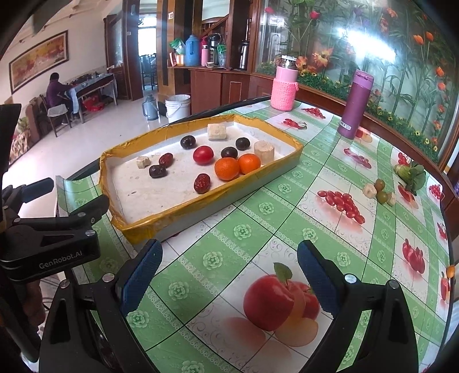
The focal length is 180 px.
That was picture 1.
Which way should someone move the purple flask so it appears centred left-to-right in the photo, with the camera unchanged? left
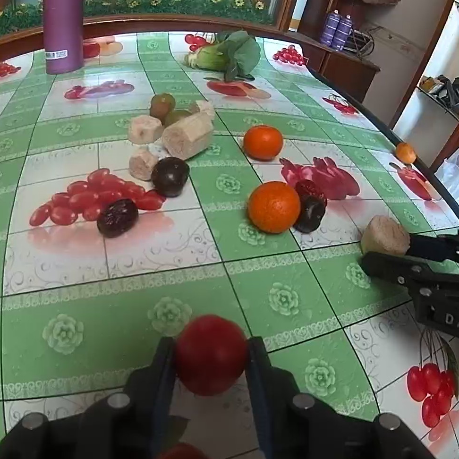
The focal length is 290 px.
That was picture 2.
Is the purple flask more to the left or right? left
